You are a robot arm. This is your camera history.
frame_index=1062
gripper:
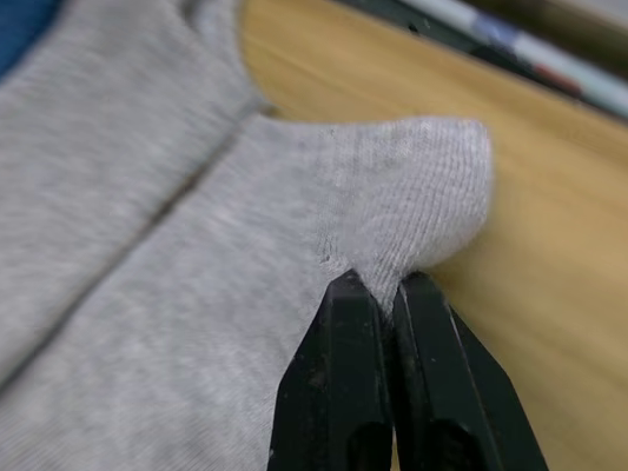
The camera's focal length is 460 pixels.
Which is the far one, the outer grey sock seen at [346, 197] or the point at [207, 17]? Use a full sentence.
Of the outer grey sock seen at [346, 197] and the point at [207, 17], the one farther from the camera is the point at [207, 17].
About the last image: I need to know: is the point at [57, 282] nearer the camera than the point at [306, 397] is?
no
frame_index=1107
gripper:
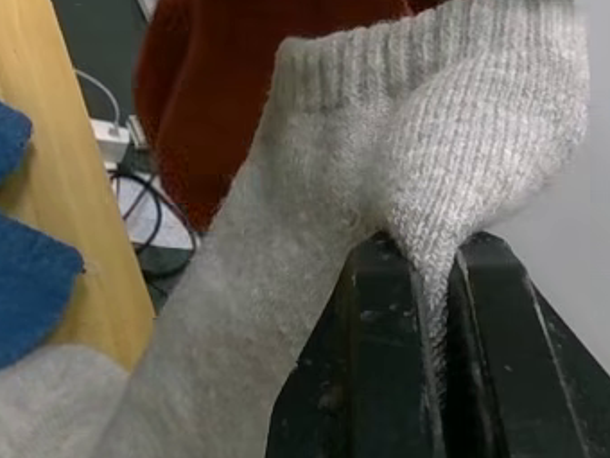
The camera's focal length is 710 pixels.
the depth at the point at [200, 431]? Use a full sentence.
The distance between the lens and the point at [200, 431] is 5.4 inches.
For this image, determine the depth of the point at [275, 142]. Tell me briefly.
The depth of the point at [275, 142] is 5.1 inches.
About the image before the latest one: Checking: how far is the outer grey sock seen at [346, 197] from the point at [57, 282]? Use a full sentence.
The distance from the outer grey sock seen at [346, 197] to the point at [57, 282] is 3.5 inches.
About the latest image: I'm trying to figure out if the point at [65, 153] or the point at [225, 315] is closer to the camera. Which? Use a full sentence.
Between the point at [225, 315] and the point at [65, 153], the nearer to the camera turns out to be the point at [225, 315].
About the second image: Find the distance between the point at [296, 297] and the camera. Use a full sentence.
The z-distance from the camera to the point at [296, 297] is 4.7 inches.
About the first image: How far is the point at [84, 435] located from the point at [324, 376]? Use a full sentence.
Between the point at [84, 435] and the point at [324, 376], the distance is 3.3 inches.
